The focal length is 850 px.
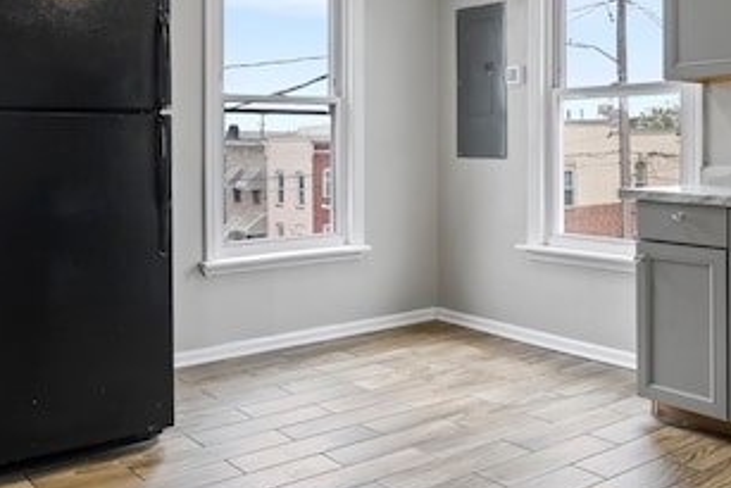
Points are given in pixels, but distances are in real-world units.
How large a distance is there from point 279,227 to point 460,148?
1221 mm

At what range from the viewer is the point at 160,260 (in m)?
3.15

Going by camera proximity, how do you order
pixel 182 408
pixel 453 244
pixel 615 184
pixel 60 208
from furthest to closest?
pixel 453 244 > pixel 615 184 > pixel 182 408 > pixel 60 208

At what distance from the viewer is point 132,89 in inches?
119

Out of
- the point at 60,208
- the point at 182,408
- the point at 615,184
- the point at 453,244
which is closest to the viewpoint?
the point at 60,208

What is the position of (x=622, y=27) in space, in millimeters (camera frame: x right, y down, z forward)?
(1266, -1077, 4207)

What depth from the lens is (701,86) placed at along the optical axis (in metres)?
3.79

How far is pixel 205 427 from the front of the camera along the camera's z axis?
134 inches

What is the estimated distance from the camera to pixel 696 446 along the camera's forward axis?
325cm

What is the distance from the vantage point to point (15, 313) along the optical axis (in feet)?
9.34

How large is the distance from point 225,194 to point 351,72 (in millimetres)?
1049

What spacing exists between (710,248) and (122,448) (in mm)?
2306

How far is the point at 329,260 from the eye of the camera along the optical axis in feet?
15.6

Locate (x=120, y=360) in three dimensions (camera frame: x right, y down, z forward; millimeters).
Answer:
(-898, 422, 3084)

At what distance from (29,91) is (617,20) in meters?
2.85

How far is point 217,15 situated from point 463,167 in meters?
1.74

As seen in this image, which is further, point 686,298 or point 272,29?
point 272,29

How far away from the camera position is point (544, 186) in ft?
15.1

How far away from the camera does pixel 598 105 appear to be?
14.3 feet

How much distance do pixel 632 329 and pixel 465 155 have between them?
1.42 m

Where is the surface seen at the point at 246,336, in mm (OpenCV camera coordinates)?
(-630, 481, 4466)

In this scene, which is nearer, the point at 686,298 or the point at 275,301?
the point at 686,298

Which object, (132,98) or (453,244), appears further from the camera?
(453,244)
